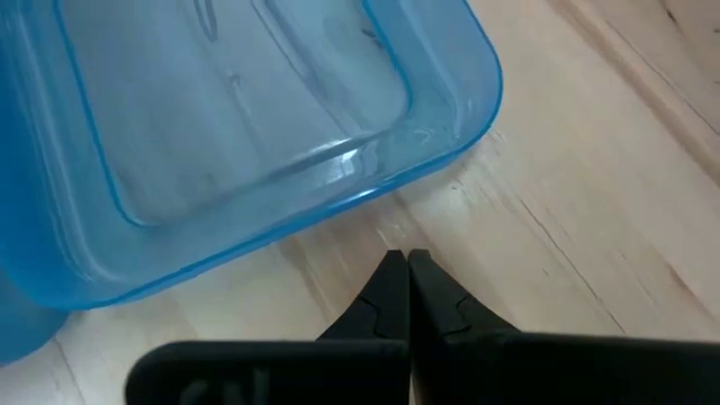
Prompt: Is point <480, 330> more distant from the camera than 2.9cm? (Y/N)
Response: Y

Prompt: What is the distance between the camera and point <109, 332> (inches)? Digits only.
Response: 4.4

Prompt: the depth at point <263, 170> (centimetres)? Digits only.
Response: 11.3

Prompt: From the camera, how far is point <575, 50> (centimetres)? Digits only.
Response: 10.5

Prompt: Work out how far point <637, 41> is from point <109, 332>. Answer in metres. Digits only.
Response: 0.181

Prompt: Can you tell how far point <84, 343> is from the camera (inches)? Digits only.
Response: 4.4

